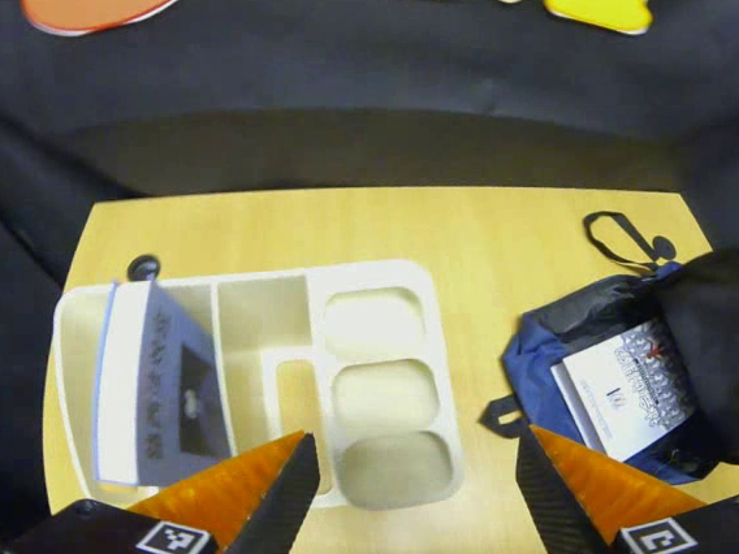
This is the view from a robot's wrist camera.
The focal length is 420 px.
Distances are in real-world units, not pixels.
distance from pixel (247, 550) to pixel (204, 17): 52.7 cm
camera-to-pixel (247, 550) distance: 7.6 cm
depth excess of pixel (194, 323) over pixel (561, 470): 26.5 cm
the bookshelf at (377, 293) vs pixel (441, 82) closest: The bookshelf at (377, 293)
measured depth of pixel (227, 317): 39.5 cm
